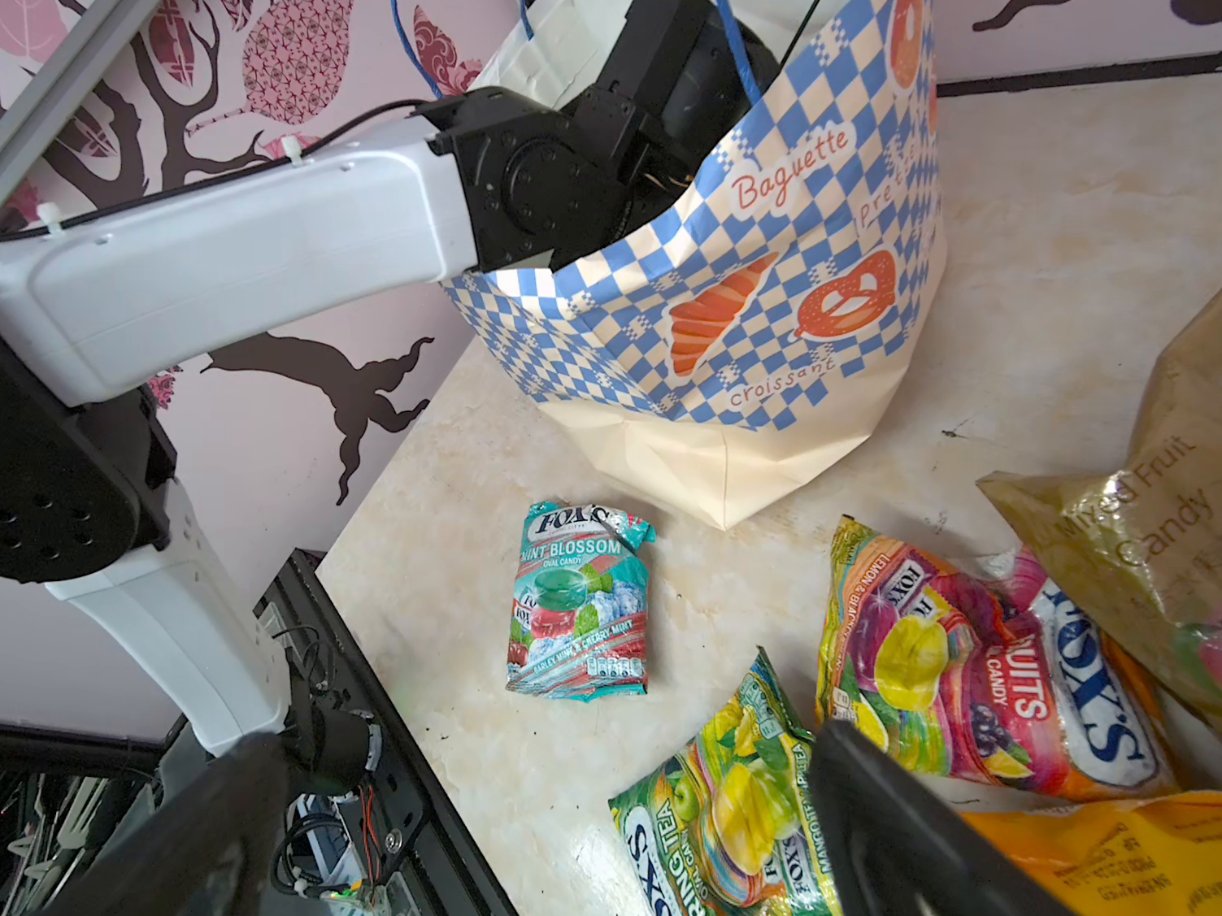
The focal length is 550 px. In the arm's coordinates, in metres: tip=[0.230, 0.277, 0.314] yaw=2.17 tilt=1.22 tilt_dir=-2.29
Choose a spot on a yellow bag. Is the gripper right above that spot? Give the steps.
Yellow bag: at (1198, 870)
Going straight down, the gripper lands at: (850, 855)
Offset right in the image: about 0.119 m
Offset up in the image: about -0.011 m
Image right, in the arm's axes = (cos(yaw), sin(yaw)) = (cos(2.17), sin(2.17)) = (-0.564, 0.826)
Image up, in the arm's axes = (-sin(yaw), cos(yaw)) = (-0.826, -0.564)
Move = offset right * image right + offset up * image up = 0.119 * (-0.564, 0.826) + (-0.011) * (-0.826, -0.564) = (-0.058, 0.104) m
Goal = tip + move = (0.230, 0.277) + (-0.058, 0.104) = (0.172, 0.381) m
Length of the move = sqrt((-0.058)^2 + 0.104^2) = 0.119 m
Lined up (within 0.02 m)? 0.119 >= 0.02, so no
